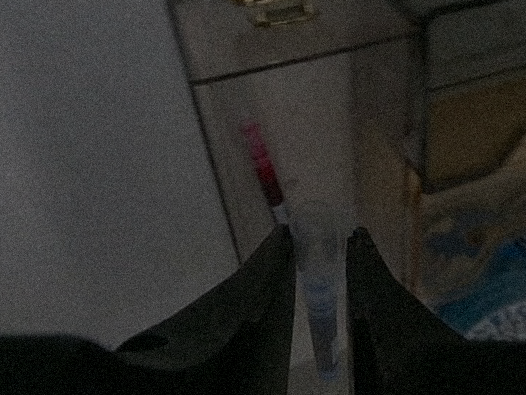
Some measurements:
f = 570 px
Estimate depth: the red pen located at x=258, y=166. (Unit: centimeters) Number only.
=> 27.8
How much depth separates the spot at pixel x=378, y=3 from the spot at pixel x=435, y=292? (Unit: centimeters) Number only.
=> 10.3
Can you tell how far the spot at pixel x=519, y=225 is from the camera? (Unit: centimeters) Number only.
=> 31.2
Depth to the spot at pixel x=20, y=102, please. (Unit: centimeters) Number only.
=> 23.7
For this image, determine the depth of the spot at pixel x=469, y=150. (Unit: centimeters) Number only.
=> 24.2
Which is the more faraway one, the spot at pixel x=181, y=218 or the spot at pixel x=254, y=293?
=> spot at pixel x=181, y=218
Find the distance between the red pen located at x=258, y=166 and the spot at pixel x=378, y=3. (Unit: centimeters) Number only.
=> 10.6
